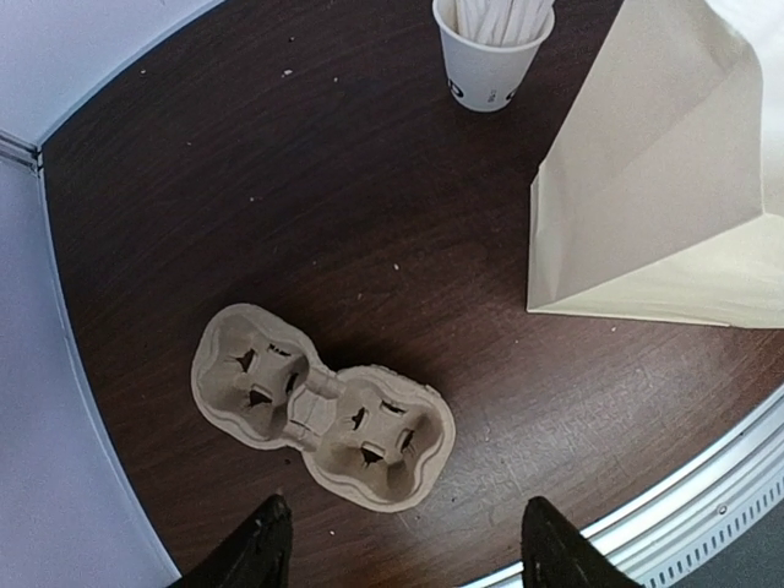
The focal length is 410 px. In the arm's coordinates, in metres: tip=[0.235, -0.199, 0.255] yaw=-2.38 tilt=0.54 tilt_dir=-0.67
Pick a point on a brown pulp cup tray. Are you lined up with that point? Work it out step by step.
Brown pulp cup tray: pixel (371, 431)
Where the gripper would land: (429, 409)
Gap right in the image: about -0.050 m
Gap up in the image: about -0.026 m
Image right, in the arm's axes = (cos(yaw), sin(yaw)) = (cos(-2.38), sin(-2.38)) = (-0.724, -0.690)
Image up, in the arm's axes = (-sin(yaw), cos(yaw)) = (0.690, -0.724)
Move = gap right * image right + gap up * image up = -0.050 * (-0.724, -0.690) + (-0.026) * (0.690, -0.724) = (0.018, 0.053) m
Target = tip + move = (0.235, -0.199) + (0.018, 0.053) = (0.253, -0.146) m
Length of the move = sqrt(0.018^2 + 0.053^2) = 0.056 m
Lined up (within 0.02 m)? 0.056 >= 0.02, so no
